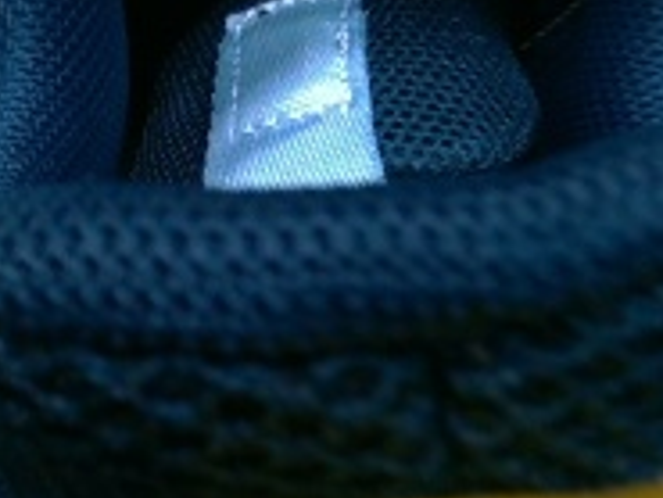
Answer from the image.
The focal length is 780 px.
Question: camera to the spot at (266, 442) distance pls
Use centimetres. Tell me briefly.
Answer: Estimated at 4.9 cm.

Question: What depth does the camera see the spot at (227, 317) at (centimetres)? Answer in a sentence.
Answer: The camera is 4.7 cm from the spot at (227, 317).

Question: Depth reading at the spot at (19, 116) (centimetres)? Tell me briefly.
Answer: Approximately 6.3 cm.

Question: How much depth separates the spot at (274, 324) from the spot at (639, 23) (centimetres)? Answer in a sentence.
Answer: The gap is 2.9 cm.

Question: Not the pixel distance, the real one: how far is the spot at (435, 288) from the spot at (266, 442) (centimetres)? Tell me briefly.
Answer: Straight line: 1.4 cm.

